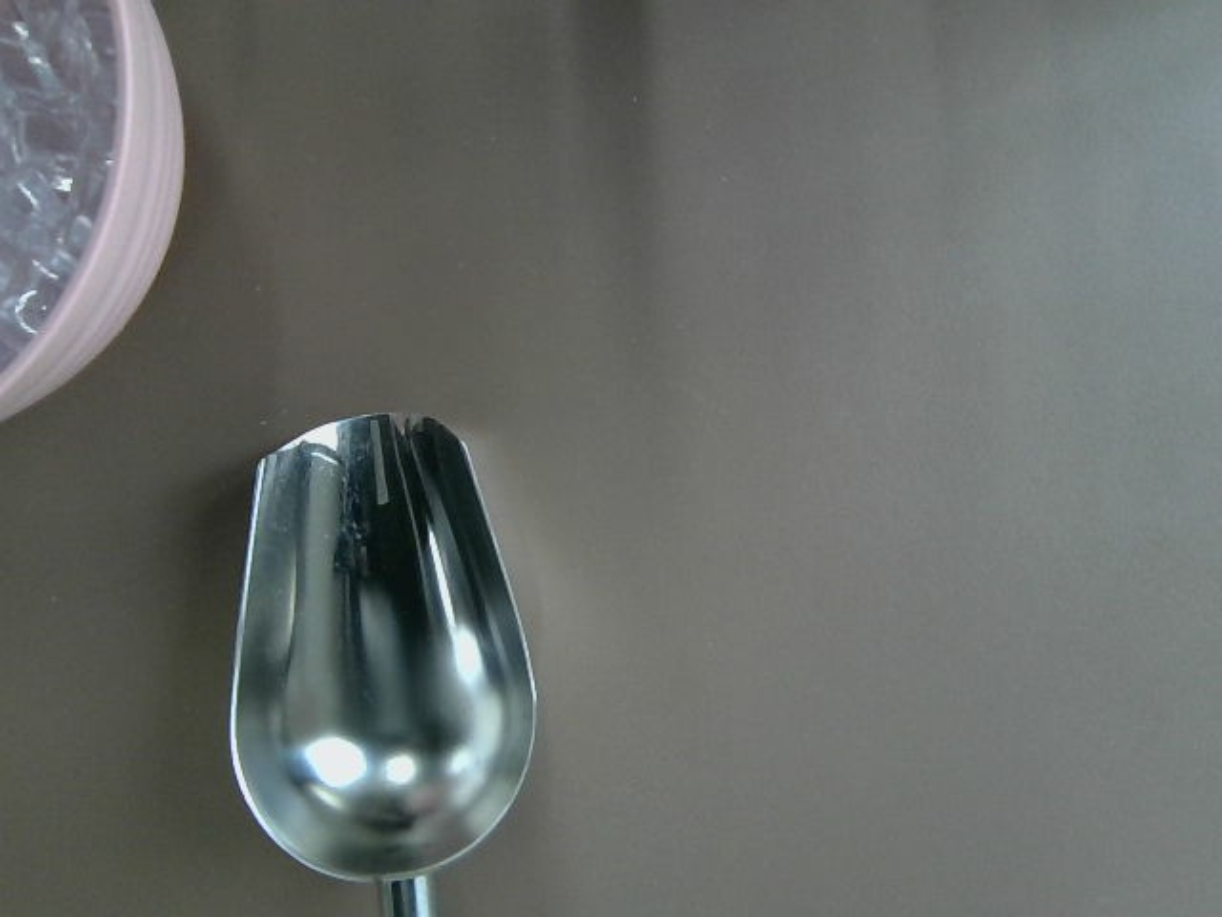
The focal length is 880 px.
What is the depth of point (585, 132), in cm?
30.6
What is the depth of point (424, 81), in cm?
30.5
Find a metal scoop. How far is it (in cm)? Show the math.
Position in the image: (384, 715)
Edges: (235, 665), (529, 665)
Apparent span = 529 − 235 = 294 px
Actual span ≈ 9.4 cm
Depth = focal length × actual span ÷ apparent span = 880 × 9.4 ÷ 294 = 28.1 cm
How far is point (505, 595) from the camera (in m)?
0.291
